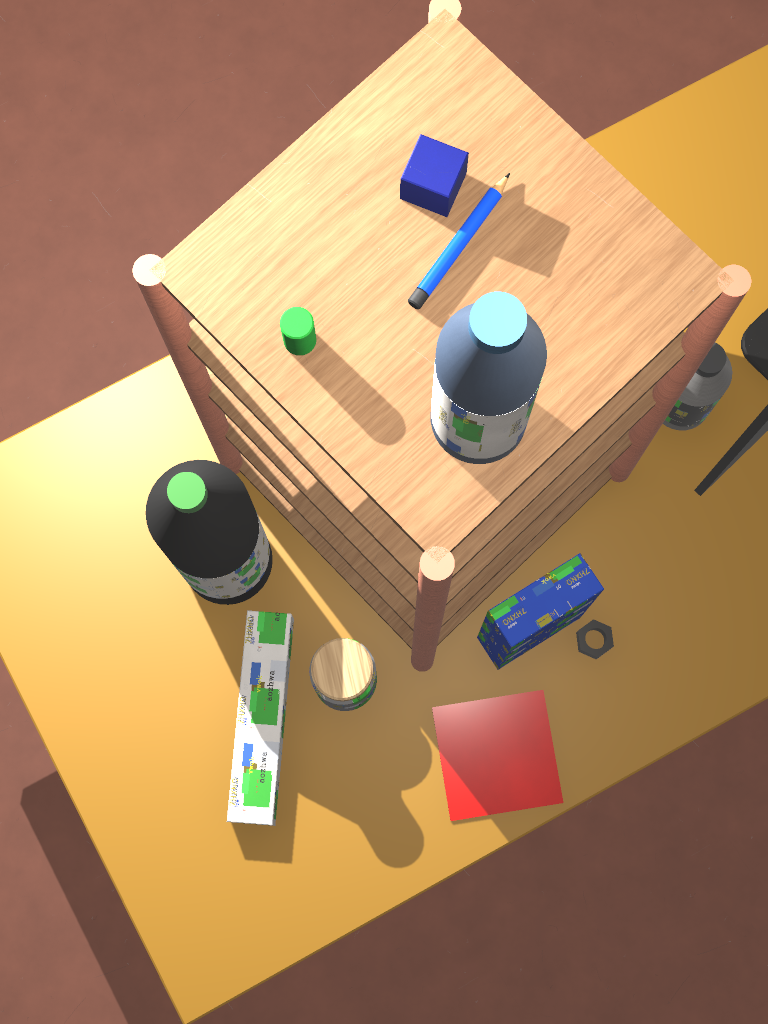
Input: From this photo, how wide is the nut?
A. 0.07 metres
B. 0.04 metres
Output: B
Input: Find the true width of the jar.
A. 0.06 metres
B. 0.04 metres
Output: A
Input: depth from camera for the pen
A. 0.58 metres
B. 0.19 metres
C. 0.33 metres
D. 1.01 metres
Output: D
